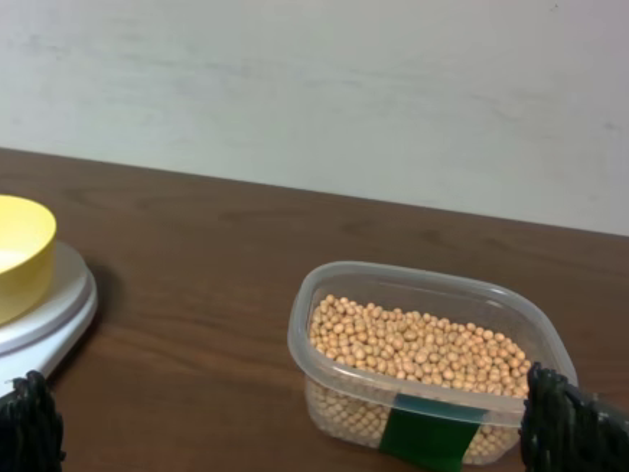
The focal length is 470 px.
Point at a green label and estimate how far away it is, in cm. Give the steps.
Location: (426, 439)
Edges: (388, 417), (468, 444)
Size in pixels = sqrt((468 - 388)^2 + (444 - 417)^2) = 84 px
Real size ≈ 4.7 cm
Distance from the camera = focal length * real size / size in pixels = 470 * 4.7 / 84 = 26.3 cm
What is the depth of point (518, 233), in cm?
55.9
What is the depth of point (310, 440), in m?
0.292
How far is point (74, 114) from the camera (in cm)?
61.4
